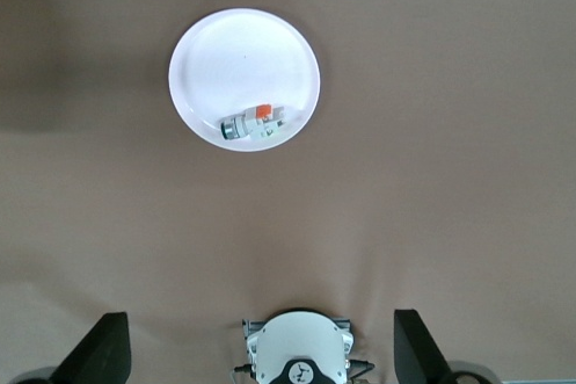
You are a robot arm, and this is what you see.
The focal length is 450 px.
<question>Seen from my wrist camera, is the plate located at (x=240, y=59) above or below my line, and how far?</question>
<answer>The plate is 129 mm up.</answer>
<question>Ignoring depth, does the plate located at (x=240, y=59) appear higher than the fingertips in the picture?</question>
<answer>Yes.</answer>
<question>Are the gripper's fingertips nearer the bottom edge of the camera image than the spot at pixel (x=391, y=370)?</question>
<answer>No.</answer>
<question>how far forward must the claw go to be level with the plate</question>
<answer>About 403 mm along the axis.</answer>
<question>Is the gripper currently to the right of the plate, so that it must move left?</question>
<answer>Yes</answer>
